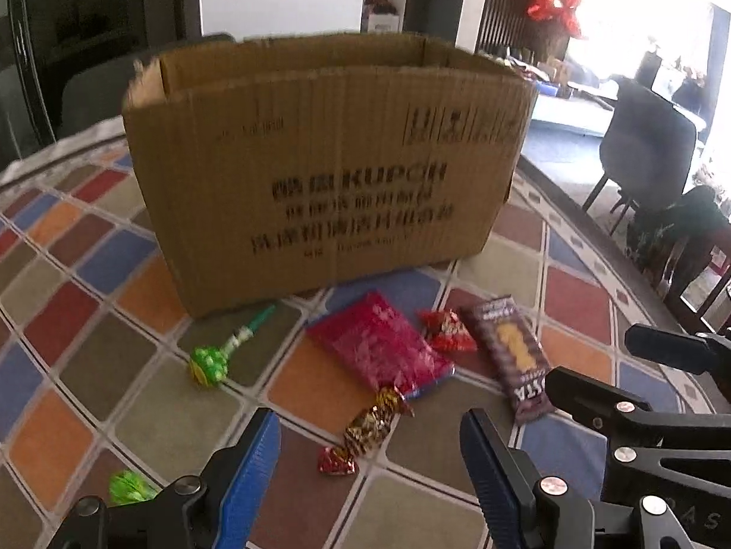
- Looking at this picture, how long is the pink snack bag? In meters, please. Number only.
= 0.075
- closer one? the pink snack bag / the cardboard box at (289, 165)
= cardboard box
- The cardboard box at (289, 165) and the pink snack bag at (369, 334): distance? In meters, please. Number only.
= 0.108
